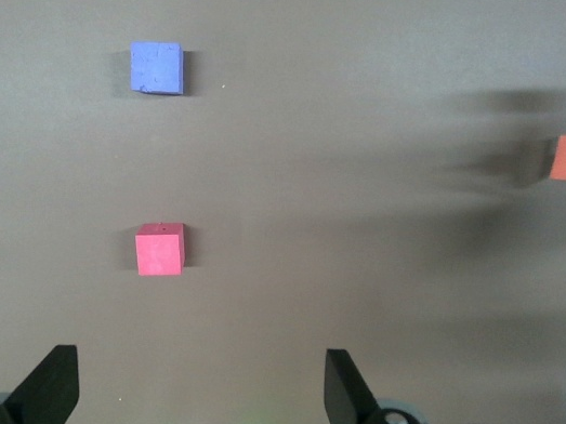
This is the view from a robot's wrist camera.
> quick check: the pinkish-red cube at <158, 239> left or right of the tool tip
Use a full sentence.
With respect to the fingers, the pinkish-red cube at <158, 239> is located on the left.
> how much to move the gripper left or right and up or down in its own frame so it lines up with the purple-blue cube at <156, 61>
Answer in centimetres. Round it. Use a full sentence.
The in-plane displacement from the gripper axis to the purple-blue cube at <156, 61> amounts to 8cm to the left and 22cm up.
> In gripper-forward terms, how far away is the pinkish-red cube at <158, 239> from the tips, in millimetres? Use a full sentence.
The approach-axis offset between the TCP and the pinkish-red cube at <158, 239> is 414mm.
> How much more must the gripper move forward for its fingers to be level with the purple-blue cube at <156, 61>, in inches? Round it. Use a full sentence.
Ignoring sideways offset, the purple-blue cube at <156, 61> is ahead of the fingertips along the approach axis by 15in.
